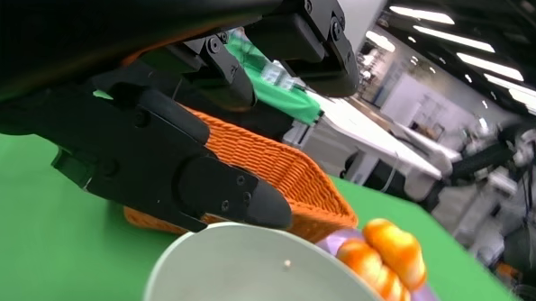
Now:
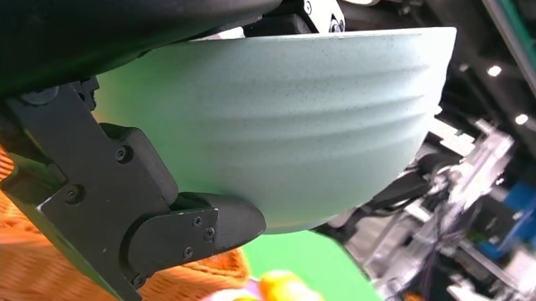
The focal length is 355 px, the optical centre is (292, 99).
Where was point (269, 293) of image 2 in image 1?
[374, 235]
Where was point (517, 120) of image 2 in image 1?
out of view
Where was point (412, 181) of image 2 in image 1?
[492, 148]
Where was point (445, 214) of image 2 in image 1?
[535, 180]
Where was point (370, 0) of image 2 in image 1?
out of view
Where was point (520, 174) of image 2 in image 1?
out of view
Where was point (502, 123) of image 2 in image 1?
out of view
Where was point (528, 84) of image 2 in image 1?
out of view
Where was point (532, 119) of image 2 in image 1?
out of view
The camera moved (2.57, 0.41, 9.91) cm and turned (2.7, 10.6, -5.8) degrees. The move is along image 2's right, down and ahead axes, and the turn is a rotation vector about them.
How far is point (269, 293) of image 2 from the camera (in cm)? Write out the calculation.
Match in image 1: (374, 235)
Lens distortion: small
Without the rotation = (374, 235) rotated by (-2.7, -10.6, 5.8) degrees = (293, 256)
Parallax in y = 256 - 293 = -37 px
Pixels from centre = 256 - 99 = 157 px
Depth = (focal length * move down - pixels from centre * move ahead) / parallax = (355 * 0.41 - 157 * 9.91) / (-37) = (145.55 - 1555.87) / (-37) = -1410.32 / (-37) = 38.1 cm
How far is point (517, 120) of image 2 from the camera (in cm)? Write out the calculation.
Match in image 1: out of view, so can't triangulate
Estimated depth ~ 547.0 cm
